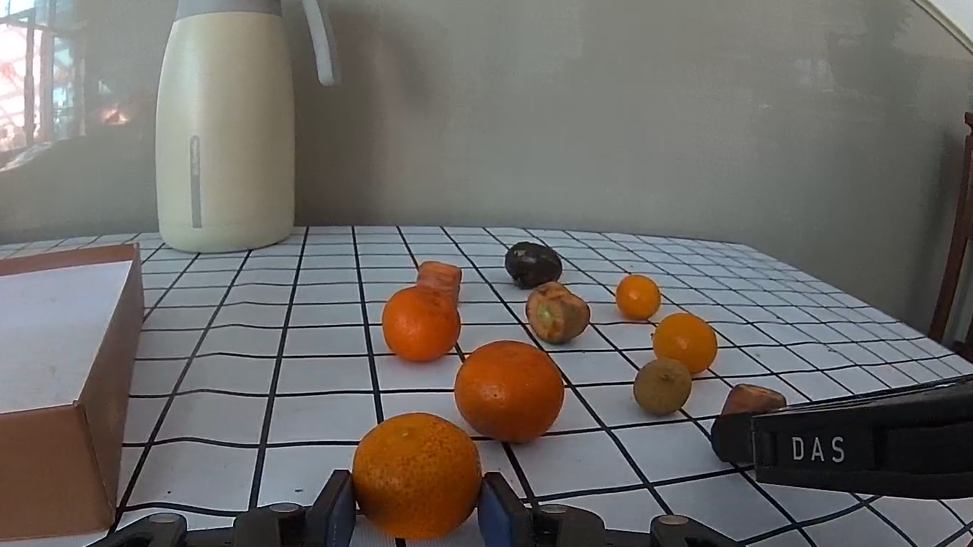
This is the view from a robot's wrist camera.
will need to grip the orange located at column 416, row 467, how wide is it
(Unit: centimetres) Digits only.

3.5

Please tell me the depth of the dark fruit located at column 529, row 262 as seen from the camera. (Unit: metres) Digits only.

0.387

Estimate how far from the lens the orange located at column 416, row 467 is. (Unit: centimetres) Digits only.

14.0

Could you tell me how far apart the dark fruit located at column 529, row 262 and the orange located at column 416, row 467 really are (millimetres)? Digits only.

276

